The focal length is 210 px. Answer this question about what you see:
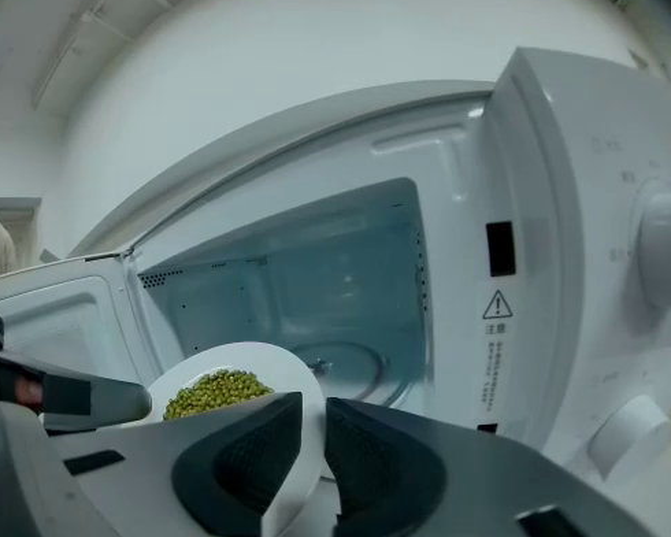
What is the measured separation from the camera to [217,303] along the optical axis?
0.30m

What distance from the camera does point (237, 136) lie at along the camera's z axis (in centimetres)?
68.6

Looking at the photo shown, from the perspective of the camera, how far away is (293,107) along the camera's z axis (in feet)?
2.04

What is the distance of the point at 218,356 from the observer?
0.14 m

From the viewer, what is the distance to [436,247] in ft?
0.28

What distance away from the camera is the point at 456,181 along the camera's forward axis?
7.9cm

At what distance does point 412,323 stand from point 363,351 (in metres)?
0.10

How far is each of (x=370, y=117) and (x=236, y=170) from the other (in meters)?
0.08

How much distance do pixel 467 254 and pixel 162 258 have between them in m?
0.22

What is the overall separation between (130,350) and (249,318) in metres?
0.22

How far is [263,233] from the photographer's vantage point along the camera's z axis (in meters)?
0.13

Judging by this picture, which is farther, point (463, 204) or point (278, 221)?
point (278, 221)

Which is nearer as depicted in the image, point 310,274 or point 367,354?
point 367,354

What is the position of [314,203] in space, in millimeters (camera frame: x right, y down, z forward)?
(-10, -33, 103)

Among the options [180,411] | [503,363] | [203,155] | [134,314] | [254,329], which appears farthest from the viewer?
[203,155]

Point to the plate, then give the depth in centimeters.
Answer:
[238,365], 13.4 centimeters

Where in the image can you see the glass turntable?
[348,356]

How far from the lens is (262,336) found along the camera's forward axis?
14.96 inches

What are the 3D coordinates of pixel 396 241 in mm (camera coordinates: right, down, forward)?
(99, -44, 334)
